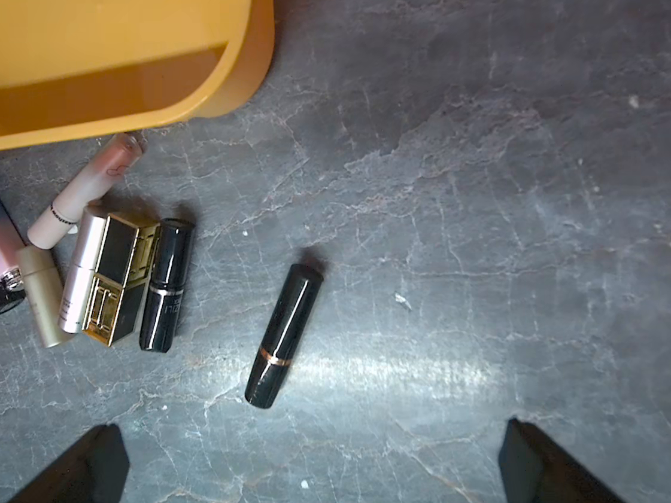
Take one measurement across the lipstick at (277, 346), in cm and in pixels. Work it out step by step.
Real size ≈ 8.2 cm
Opposite edges: (255, 406), (309, 267)
Apparent size = sqrt((309 - 255)^2 + (406 - 267)^2) = 149 px
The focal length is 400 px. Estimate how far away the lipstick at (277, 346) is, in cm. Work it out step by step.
Distance = focal length * real size / apparent size = 400 * 8.2 / 149 = 22.0 cm
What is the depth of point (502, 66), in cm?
19.9
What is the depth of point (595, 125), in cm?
19.2
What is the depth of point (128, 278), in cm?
24.4
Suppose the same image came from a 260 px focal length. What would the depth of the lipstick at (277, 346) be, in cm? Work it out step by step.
Distance = focal length * real size / apparent size = 260 * 8.2 / 149 = 14.3 cm
